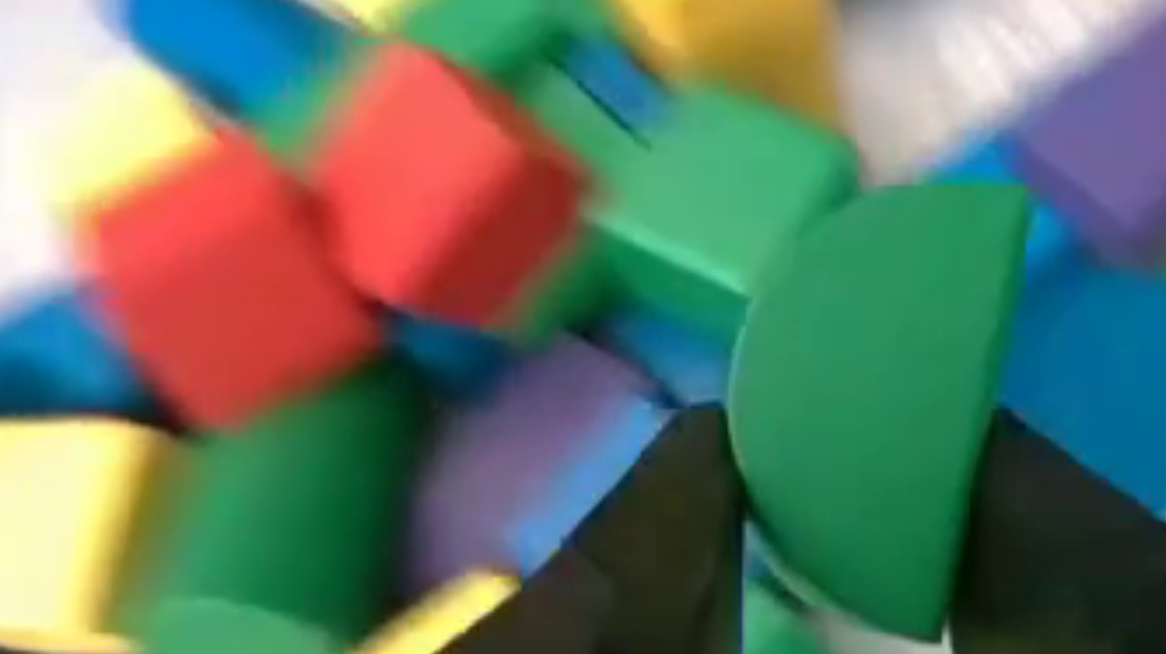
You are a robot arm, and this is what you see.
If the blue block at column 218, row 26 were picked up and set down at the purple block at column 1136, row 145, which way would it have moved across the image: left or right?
right
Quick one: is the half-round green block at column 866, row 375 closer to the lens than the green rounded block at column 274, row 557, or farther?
closer
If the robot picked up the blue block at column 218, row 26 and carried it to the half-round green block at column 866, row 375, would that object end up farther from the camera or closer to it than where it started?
closer
